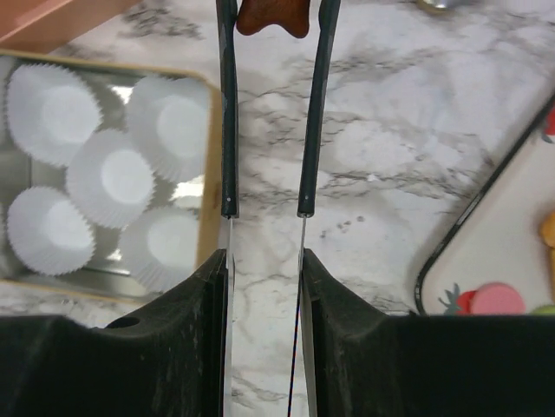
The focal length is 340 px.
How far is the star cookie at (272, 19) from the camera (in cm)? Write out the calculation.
Real size ≈ 3.1 cm
Edges: (238, 19), (309, 19)
Size in pixels = 309 - 238 = 71 px
Depth = focal length · real size / size in pixels = 340 · 3.1 / 71 = 14.8 cm
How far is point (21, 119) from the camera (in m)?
0.285
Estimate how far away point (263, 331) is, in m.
0.327
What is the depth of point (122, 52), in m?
0.293
